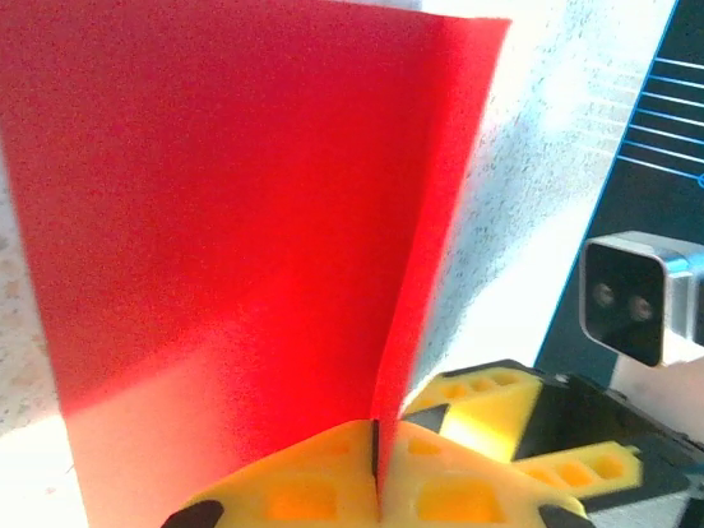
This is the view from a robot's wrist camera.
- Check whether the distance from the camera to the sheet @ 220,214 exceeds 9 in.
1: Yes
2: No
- 2: No
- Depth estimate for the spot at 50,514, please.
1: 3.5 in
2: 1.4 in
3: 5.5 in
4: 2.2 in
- 1: 3.5 in
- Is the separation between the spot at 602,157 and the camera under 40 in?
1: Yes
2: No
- 1: Yes
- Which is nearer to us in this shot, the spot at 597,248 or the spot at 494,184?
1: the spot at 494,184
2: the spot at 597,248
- 2: the spot at 597,248
